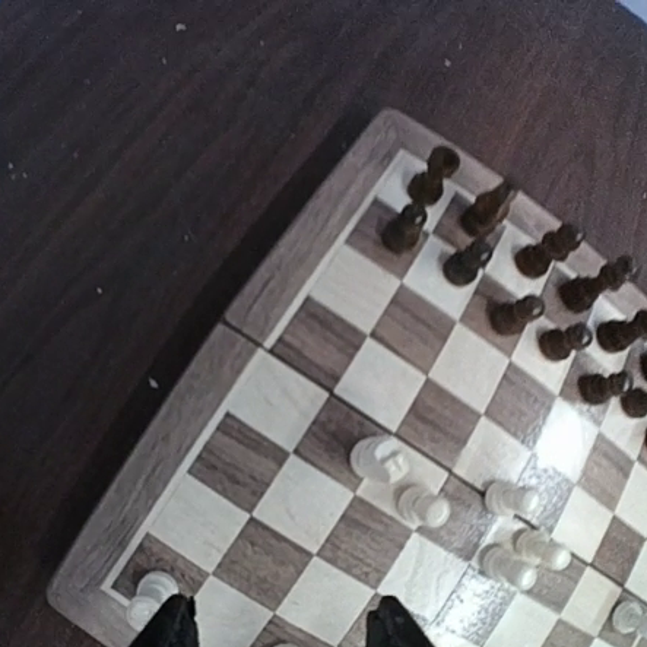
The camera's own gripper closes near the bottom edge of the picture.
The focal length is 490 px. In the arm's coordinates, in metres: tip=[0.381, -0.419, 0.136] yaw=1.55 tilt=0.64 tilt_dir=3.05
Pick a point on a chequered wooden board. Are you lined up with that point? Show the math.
Chequered wooden board: at (288, 546)
Spot straight below the gripper: (270, 549)
Error right in the picture ≈ 0.007 m
Error up in the picture ≈ 0.002 m
Picture right, in the arm's axes = (cos(yaw), sin(yaw)) = (cos(1.55), sin(1.55)) = (0.021, 1.000)
Picture up, in the arm's axes = (-sin(yaw), cos(yaw)) = (-1.000, 0.021)
Move = error right * picture right + error up * picture up = 0.007 * (0.021, 1.000) + 0.002 * (-1.000, 0.021) = (-0.002, 0.007) m
Goal = tip + move = (0.381, -0.419) + (-0.002, 0.007) = (0.379, -0.412) m
Distance to move = sqrt((-0.002)^2 + 0.007^2) = 0.007 m
Lined up (within 0.02 m)? 0.007 < 0.02, so yes
